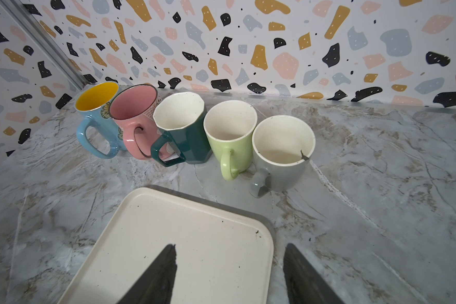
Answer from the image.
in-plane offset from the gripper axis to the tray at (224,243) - 6 millimetres to the left, then 144 millimetres down.
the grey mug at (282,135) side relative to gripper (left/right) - Right.
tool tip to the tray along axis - 116 millimetres.
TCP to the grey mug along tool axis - 188 millimetres.
